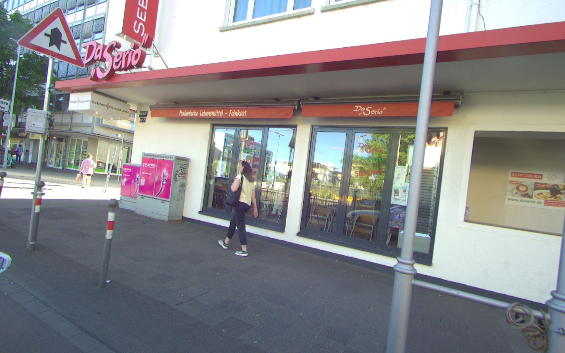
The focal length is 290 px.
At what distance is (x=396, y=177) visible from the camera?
18.4ft

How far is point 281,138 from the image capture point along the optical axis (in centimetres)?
1582

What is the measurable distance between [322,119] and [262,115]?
138 centimetres

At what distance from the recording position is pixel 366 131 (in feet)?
19.3

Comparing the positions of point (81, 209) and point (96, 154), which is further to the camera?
point (96, 154)

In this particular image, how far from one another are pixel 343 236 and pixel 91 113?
825 cm

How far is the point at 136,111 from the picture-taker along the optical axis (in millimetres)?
10661

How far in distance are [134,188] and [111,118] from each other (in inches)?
98.8

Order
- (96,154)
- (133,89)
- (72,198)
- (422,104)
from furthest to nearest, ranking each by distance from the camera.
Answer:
(96,154) → (72,198) → (133,89) → (422,104)

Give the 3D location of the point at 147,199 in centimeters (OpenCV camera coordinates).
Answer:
(-387, 41, 822)

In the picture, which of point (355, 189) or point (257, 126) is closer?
point (257, 126)

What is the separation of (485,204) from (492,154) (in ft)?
3.55

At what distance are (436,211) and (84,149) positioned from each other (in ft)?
92.0

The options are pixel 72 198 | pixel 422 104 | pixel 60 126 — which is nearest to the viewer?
pixel 422 104

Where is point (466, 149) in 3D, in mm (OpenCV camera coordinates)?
(3146, -582, 5002)

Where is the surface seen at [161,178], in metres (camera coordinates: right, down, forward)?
(-3.36, -0.15, 8.00)

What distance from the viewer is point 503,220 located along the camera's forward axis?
6.28 metres

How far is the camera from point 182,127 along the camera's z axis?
846 centimetres

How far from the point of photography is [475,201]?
21.6 feet

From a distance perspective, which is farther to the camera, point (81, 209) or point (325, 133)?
point (81, 209)

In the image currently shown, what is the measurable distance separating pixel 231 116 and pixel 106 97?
464cm

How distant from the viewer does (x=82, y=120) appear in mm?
25298

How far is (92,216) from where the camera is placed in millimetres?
7323
